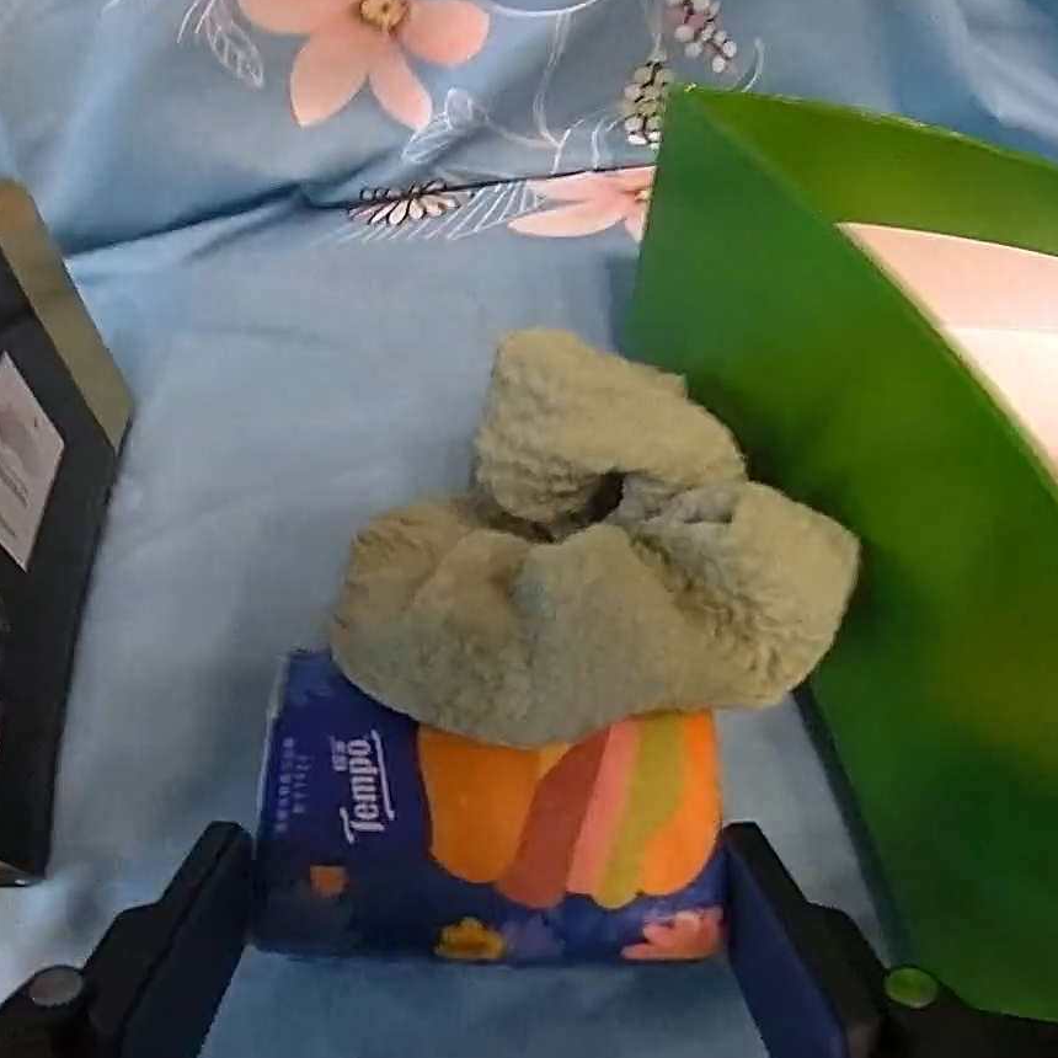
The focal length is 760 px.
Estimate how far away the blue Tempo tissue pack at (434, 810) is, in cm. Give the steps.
True span ~ 6.8 cm
Endpoints: (264, 800), (721, 828)
Span in the image = sqrt((721 - 264)**2 + (828 - 800)**2) = 458 px
Distance from the camera = focal length * true span / span in the image = 760 * 6.8 / 458 = 11.3 cm
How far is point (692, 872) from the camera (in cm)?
10.1
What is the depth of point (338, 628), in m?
0.12
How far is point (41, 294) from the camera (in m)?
0.15
